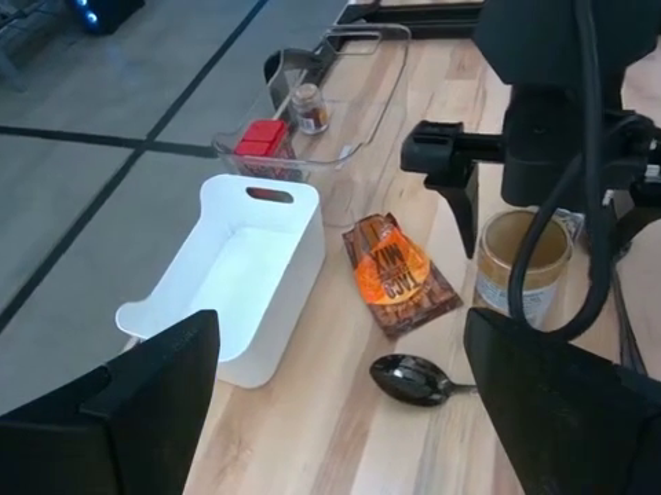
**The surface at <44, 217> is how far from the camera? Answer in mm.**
2095

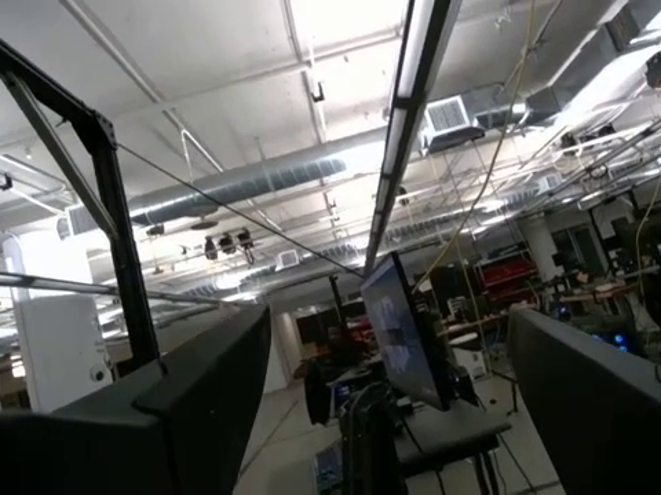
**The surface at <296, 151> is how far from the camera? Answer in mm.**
3599

